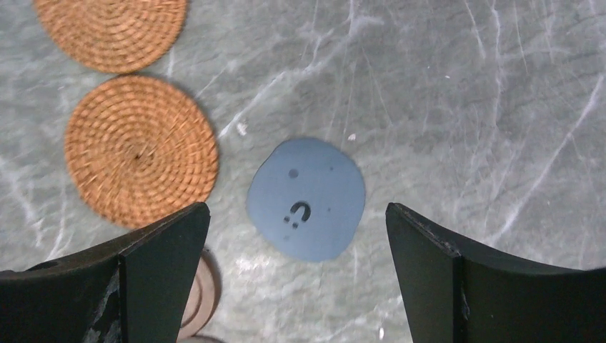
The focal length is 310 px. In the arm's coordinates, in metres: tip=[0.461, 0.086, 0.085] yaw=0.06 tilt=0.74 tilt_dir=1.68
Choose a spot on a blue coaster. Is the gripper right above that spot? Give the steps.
Blue coaster: at (306, 192)
Going straight down, the gripper lands at: (305, 183)
Gap right in the image ~ 0.001 m
Gap up in the image ~ -0.007 m
Image right, in the arm's axes = (cos(yaw), sin(yaw)) = (cos(0.06), sin(0.06)) = (0.998, 0.060)
Image up, in the arm's axes = (-sin(yaw), cos(yaw)) = (-0.060, 0.998)
Move = gap right * image right + gap up * image up = 0.001 * (0.998, 0.060) + (-0.007) * (-0.060, 0.998) = (0.001, -0.007) m
New position = tip + move = (0.461, 0.086) + (0.001, -0.007) = (0.462, 0.079) m
Distance to move = sqrt(0.001**2 + (-0.007)**2) = 0.007 m
Lined up (within 0.02 m)? 0.007 < 0.02, so yes
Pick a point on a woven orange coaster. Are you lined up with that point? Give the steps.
Woven orange coaster: at (141, 153)
Going straight down, the gripper lands at: (305, 183)
Gap right in the image ~ -0.114 m
Gap up in the image ~ 0.021 m
Image right, in the arm's axes = (cos(yaw), sin(yaw)) = (cos(0.06), sin(0.06)) = (0.998, 0.060)
Image up, in the arm's axes = (-sin(yaw), cos(yaw)) = (-0.060, 0.998)
Move = gap right * image right + gap up * image up = -0.114 * (0.998, 0.060) + 0.021 * (-0.060, 0.998) = (-0.115, 0.014) m
New position = tip + move = (0.461, 0.086) + (-0.115, 0.014) = (0.346, 0.100) m
Distance to move = sqrt((-0.115)**2 + 0.014**2) = 0.116 m
Lined up (within 0.02 m)? 0.116 >= 0.02, so no
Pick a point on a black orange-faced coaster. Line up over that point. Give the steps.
Black orange-faced coaster: at (203, 299)
Going straight down, the gripper lands at: (305, 183)
Gap right in the image ~ -0.075 m
Gap up in the image ~ -0.087 m
Image right, in the arm's axes = (cos(yaw), sin(yaw)) = (cos(0.06), sin(0.06)) = (0.998, 0.060)
Image up, in the arm's axes = (-sin(yaw), cos(yaw)) = (-0.060, 0.998)
Move = gap right * image right + gap up * image up = -0.075 * (0.998, 0.060) + (-0.087) * (-0.060, 0.998) = (-0.070, -0.091) m
New position = tip + move = (0.461, 0.086) + (-0.070, -0.091) = (0.391, -0.005) m
Distance to move = sqrt((-0.070)**2 + (-0.091)**2) = 0.115 m
Lined up before the move (within 0.02 m)? 0.115 >= 0.02, so no
